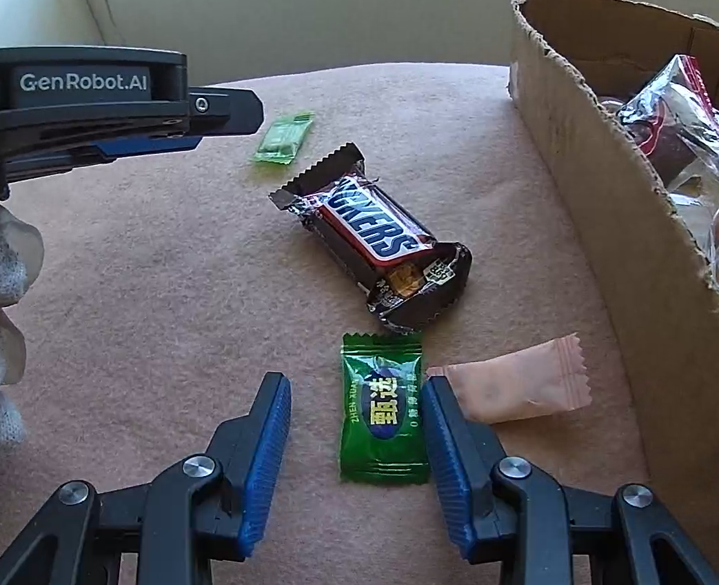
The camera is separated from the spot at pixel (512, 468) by 8 centimeters.
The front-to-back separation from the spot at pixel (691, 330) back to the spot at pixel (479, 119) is 13 centimeters.
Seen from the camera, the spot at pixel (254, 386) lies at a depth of 14 centimeters.
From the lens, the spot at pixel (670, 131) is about 11 centimeters away.
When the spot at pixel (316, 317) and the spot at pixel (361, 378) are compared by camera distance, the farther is the spot at pixel (316, 317).
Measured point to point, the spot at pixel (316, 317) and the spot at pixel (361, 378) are 3 centimeters apart.
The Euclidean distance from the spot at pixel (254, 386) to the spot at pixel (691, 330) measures 13 centimeters.
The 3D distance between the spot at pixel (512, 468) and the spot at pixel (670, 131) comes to 12 centimeters.
